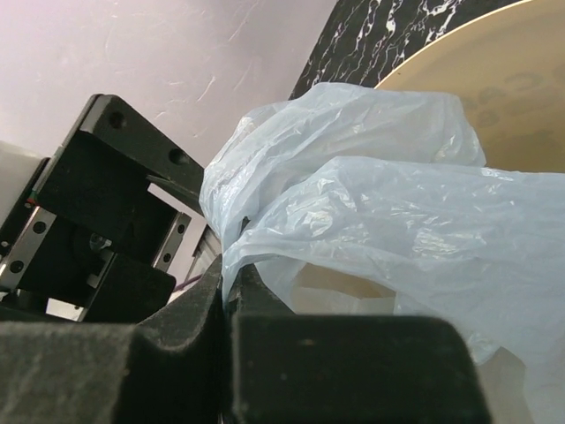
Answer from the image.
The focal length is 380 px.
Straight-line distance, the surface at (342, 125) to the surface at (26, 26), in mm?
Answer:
640 mm
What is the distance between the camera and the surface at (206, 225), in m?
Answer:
0.891 m
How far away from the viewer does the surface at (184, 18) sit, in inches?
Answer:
26.6 in
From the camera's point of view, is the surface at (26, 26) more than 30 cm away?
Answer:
yep
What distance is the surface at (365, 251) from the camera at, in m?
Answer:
0.140 m
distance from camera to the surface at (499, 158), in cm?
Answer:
32.0 cm
